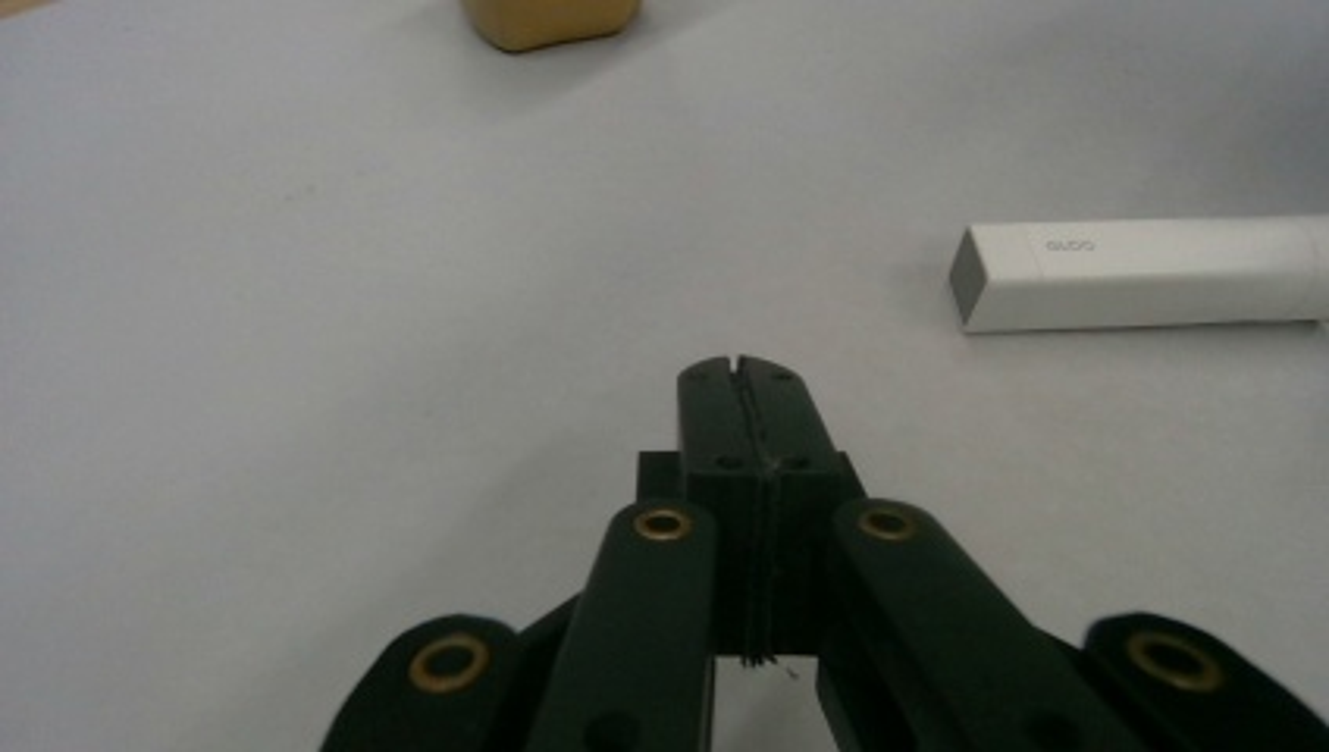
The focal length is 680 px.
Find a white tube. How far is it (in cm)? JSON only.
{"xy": [1136, 274], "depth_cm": 14.9}
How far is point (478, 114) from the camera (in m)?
0.219
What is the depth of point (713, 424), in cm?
8.7
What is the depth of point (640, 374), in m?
0.158
